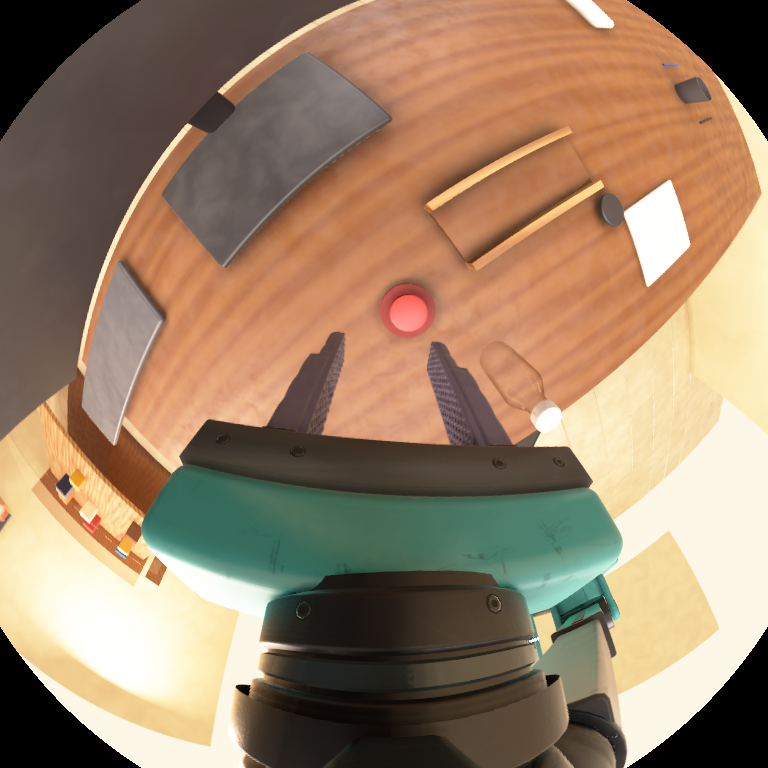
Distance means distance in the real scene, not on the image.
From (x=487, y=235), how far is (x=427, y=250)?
3.50 inches

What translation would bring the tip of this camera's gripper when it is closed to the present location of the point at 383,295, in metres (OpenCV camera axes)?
(-0.003, -0.102, 0.172)

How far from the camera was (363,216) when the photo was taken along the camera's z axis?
32.5 centimetres

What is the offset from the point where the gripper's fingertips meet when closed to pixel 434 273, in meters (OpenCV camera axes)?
(0.069, -0.132, 0.156)

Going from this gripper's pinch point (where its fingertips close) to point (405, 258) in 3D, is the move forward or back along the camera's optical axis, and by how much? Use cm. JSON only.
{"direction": "forward", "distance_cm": 14.7}

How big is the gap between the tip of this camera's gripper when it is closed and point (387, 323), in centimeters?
19.2

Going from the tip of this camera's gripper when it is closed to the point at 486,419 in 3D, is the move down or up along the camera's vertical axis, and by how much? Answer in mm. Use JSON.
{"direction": "down", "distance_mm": 41}

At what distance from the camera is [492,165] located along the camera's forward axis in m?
0.26

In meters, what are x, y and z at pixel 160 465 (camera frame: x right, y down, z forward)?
(-1.966, 0.717, 1.770)

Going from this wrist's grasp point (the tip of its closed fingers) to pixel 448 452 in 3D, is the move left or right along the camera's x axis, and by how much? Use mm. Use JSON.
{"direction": "right", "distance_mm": 17}

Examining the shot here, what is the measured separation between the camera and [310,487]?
6.4 centimetres

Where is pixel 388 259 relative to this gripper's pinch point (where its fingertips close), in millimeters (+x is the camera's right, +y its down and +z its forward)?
(4, -148, 148)

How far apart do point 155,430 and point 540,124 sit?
998 millimetres

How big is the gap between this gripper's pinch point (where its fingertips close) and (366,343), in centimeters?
21.1

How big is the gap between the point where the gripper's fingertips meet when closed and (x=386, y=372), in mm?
229

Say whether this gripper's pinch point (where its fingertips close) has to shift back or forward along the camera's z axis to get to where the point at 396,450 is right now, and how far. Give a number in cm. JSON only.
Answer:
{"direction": "back", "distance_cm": 13.0}

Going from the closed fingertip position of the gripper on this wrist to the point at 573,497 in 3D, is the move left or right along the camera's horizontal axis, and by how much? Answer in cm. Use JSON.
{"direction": "right", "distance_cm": 5.2}

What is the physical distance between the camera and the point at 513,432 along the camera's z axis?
494 millimetres

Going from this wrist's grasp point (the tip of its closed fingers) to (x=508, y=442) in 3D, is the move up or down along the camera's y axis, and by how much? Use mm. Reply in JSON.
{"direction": "down", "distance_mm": 48}

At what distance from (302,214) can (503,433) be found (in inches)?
14.72
